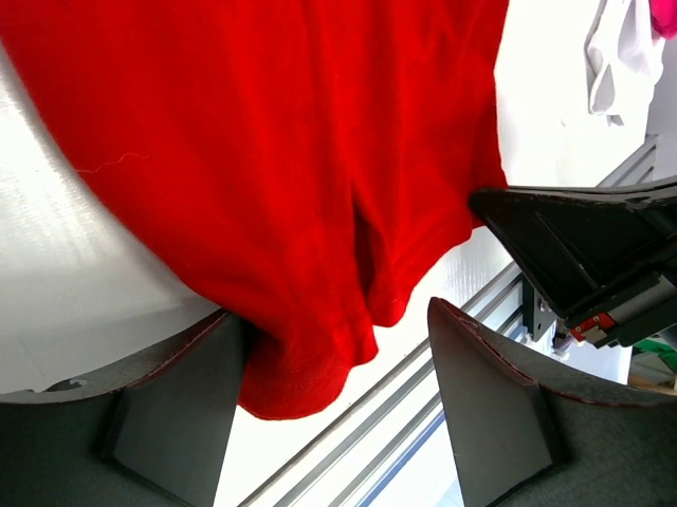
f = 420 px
### Work out how far the point at (107, 396) is from the camera's viewpoint.
A. 33 mm B. 65 mm
B. 65 mm

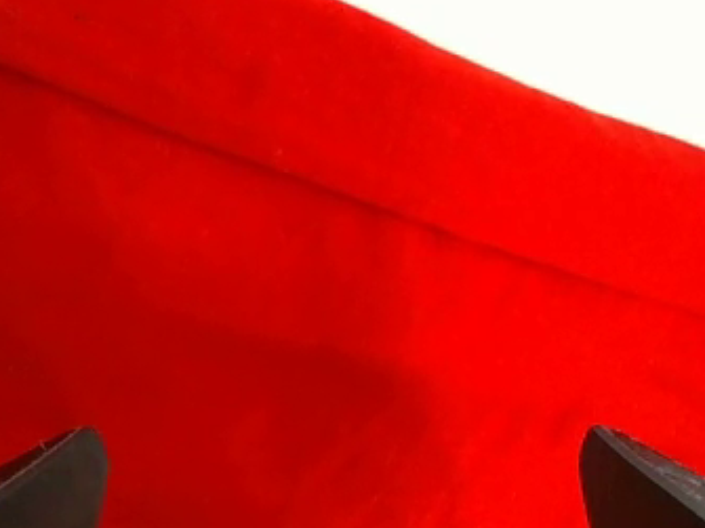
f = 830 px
### Work out how far the point at (184, 135) is from the camera's viewpoint.
A. 114 mm B. 183 mm C. 294 mm D. 473 mm
B. 183 mm

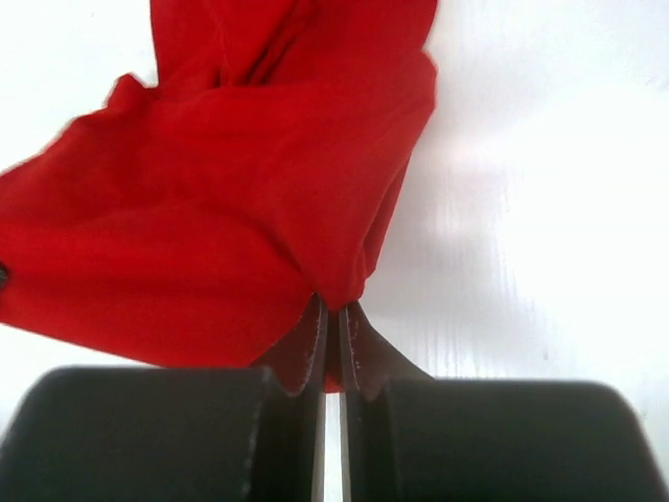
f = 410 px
### Work out how far the point at (159, 65) is from the camera's viewpoint.
A. 187 mm B. 298 mm C. 74 mm D. 118 mm
B. 298 mm

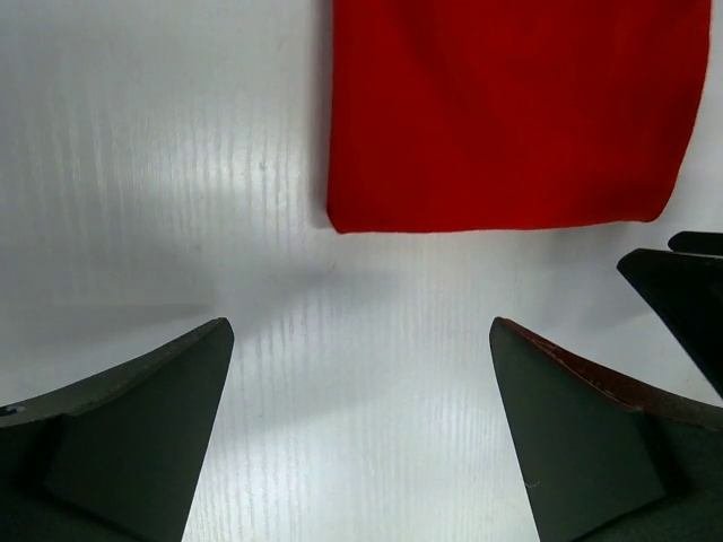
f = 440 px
### Work out how far the point at (606, 347) is from the camera's viewpoint.
A. 282 mm B. 131 mm
A. 282 mm

